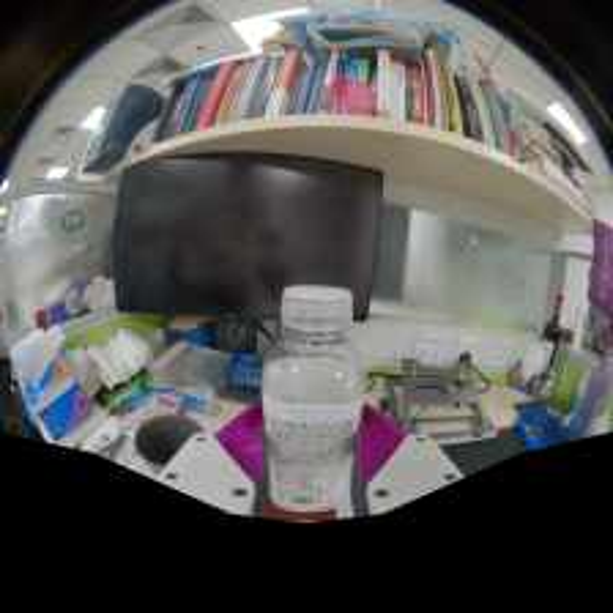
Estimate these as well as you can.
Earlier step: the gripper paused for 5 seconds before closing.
### quick check: the point at (428, 206) or the spot at (318, 310) closer to cam? Answer in a sentence.
Of the point at (428, 206) and the spot at (318, 310), the lower depth value goes to the spot at (318, 310).

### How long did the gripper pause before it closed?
It paused for 5 seconds before closing.

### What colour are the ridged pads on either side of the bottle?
The ridged pads are a bright magenta-purple.

### Which lies at a shorter distance from the camera: the point at (381, 239) or the point at (294, 225)? Answer in a sentence.
Comparing the point at (381, 239) with the point at (294, 225), the nearer to the camera is the point at (294, 225).

### Checking: how far is the point at (228, 305) from my camera right now? I need it in centimetres. Round it. Answer in a sentence.
The depth of the point at (228, 305) is 46 centimetres.

### How far back from the lens is the point at (510, 283)? I need it in centimetres. Round it. Answer in a sentence.
The estimated depth of the point at (510, 283) from the camera is 47 centimetres.

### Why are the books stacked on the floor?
They're standing on a shelf, not the floor.

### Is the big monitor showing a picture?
No, its screen is dark.

